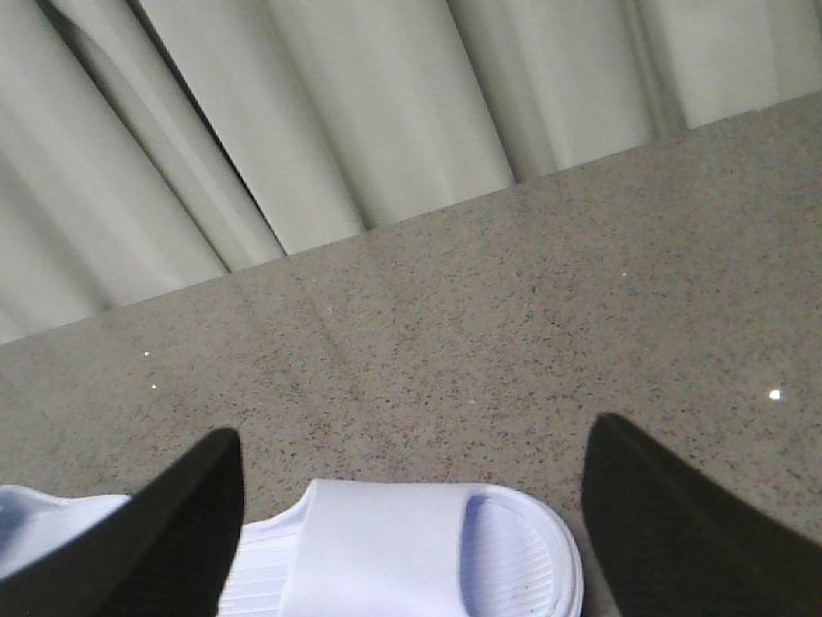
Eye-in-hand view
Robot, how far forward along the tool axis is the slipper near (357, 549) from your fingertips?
Still 4.9 inches.
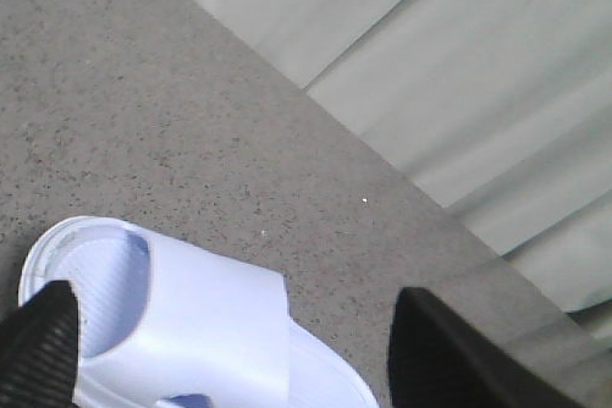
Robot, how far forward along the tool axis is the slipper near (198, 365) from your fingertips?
Still 4.6 inches.
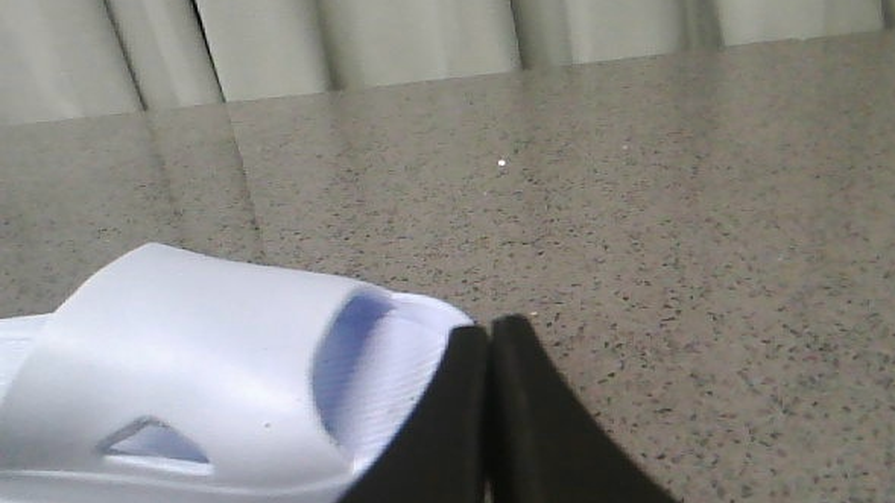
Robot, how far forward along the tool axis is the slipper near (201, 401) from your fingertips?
Still 2.7 inches.
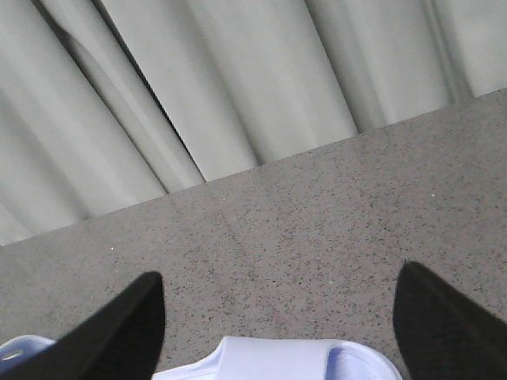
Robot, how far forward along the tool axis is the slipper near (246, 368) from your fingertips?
Still 5.1 inches.
